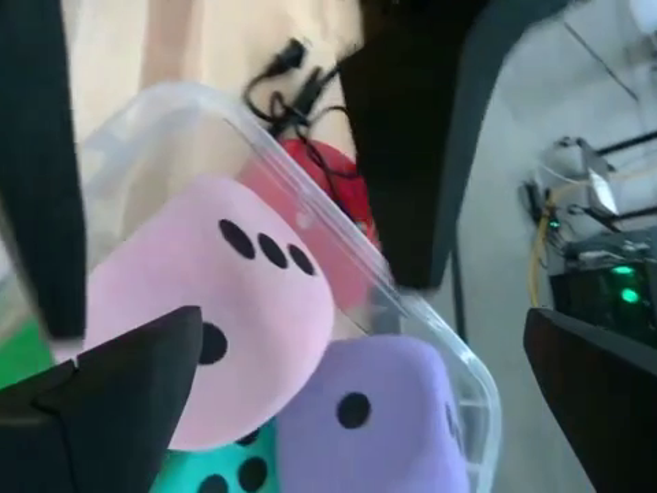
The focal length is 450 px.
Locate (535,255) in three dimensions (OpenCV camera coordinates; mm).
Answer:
(1209, 53, 2601)

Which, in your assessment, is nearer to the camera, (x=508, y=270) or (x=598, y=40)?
(x=508, y=270)

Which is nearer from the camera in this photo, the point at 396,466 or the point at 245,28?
the point at 396,466

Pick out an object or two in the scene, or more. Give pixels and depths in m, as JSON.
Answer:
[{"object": "purple-blue soft cube", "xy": [371, 399], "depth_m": 0.187}]

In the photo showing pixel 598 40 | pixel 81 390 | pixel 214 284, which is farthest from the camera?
pixel 598 40

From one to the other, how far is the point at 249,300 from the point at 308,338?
0.084 ft

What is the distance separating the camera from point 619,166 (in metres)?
3.378

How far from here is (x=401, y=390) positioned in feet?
0.619

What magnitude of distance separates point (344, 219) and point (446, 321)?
5.998 ft

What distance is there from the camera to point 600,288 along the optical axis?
2.517 m

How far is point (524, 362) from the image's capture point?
2.276 metres

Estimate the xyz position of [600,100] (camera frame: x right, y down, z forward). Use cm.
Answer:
(242.5, -130.0, 397.4)

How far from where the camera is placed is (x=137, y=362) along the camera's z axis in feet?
0.252

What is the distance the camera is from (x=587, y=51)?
13.235 feet

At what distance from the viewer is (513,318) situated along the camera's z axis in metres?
2.299

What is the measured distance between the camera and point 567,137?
10.832 feet

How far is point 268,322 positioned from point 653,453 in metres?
0.107

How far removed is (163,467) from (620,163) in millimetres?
3980
